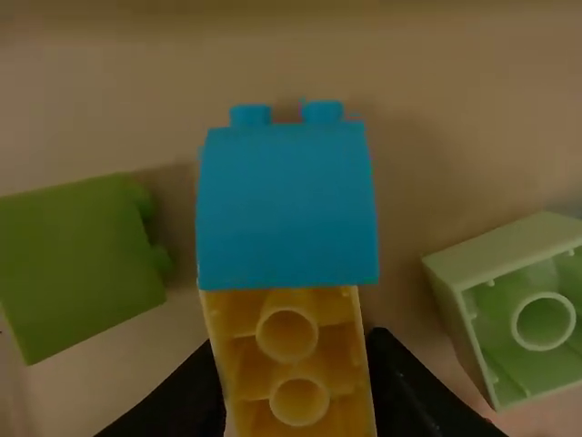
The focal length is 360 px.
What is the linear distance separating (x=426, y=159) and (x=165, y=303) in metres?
0.083

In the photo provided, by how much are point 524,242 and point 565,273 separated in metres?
0.012

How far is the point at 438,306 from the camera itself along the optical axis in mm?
98

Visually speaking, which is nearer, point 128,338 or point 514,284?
point 514,284

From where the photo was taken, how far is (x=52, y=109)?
92 mm

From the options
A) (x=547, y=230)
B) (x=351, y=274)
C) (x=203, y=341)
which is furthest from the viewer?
(x=203, y=341)

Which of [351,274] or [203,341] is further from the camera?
[203,341]

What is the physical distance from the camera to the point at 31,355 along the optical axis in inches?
2.69

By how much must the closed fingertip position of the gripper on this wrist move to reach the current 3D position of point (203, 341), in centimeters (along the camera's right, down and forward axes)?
(-2.9, 0.1, 0.9)

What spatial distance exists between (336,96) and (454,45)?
0.031 meters

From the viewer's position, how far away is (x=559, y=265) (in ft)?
0.271

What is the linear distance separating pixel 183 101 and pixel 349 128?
0.047 metres

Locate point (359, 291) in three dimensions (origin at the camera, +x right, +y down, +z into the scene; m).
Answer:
(0.017, 0.020, 0.099)

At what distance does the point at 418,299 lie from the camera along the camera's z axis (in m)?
0.100

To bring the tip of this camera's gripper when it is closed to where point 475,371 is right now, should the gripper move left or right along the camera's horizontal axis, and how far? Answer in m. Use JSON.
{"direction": "right", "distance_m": 0.041}

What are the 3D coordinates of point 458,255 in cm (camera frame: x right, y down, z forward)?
(4.1, 0.8, 9.0)

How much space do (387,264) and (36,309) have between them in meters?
0.082

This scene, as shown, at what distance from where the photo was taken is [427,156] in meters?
0.093

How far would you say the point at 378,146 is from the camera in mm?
92

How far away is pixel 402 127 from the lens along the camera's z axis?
91 mm

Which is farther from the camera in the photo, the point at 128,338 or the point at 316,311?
the point at 128,338

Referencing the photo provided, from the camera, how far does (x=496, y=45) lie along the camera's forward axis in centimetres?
8.7

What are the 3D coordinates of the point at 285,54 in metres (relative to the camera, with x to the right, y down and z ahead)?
(-0.003, -0.042, 0.088)

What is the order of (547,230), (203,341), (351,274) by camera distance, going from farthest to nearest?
(203,341) → (547,230) → (351,274)

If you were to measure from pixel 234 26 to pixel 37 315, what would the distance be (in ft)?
0.255

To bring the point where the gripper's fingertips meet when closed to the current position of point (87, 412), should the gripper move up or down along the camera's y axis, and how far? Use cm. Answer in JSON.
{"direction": "down", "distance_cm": 2.5}

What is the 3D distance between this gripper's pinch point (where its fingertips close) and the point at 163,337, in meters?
0.041
